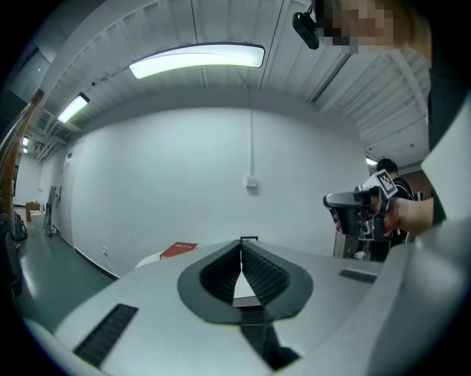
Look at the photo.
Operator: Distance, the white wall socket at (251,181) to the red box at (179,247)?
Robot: As the crow flies, the white wall socket at (251,181) to the red box at (179,247) is 74.9cm.
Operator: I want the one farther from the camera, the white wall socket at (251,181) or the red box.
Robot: Out of the white wall socket at (251,181) and the red box, the one further from the camera is the white wall socket.
